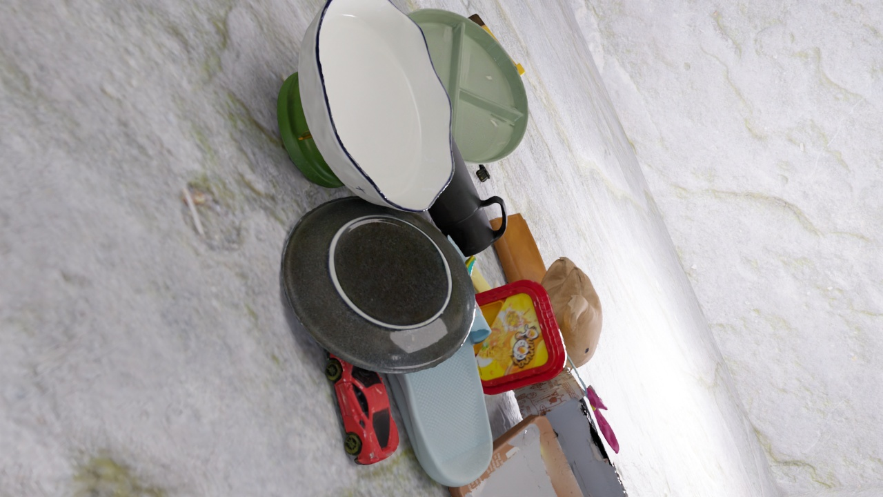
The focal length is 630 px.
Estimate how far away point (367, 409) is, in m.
0.514
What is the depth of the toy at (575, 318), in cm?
84.3
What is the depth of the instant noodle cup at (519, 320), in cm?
75.5
